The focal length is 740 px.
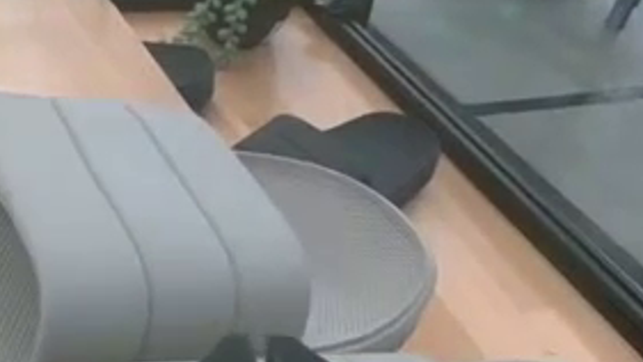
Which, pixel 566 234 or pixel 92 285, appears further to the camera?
pixel 566 234

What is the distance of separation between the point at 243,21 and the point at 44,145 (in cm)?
50.7

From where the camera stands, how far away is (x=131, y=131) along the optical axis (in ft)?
0.638

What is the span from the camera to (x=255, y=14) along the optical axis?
67.4 centimetres

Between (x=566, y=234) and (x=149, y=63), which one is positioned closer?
(x=149, y=63)

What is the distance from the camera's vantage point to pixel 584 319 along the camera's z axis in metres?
0.505

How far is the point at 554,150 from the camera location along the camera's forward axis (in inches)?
102.86

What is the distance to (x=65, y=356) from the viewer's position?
149 millimetres

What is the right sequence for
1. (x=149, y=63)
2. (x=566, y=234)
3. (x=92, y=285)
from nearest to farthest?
(x=92, y=285) < (x=149, y=63) < (x=566, y=234)

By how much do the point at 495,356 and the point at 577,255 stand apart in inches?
4.49

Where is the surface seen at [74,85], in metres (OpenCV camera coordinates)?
(-0.109, -0.042, 0.318)

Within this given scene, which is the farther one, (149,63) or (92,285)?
(149,63)

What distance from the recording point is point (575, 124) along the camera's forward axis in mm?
2793

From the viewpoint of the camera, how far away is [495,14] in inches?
132.52

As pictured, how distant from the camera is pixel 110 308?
15.3 cm

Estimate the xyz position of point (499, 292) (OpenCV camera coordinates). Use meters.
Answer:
(0.114, 0.074, 0.507)

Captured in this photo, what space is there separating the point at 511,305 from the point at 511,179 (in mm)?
122

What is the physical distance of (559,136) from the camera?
2691 millimetres

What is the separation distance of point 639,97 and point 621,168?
1.888ft

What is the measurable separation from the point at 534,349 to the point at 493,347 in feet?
0.088

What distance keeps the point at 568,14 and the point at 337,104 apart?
3127 mm

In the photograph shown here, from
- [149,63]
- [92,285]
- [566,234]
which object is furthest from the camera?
[566,234]

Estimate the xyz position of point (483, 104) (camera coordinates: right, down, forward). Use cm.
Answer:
(53.7, -25.5, 270.0)
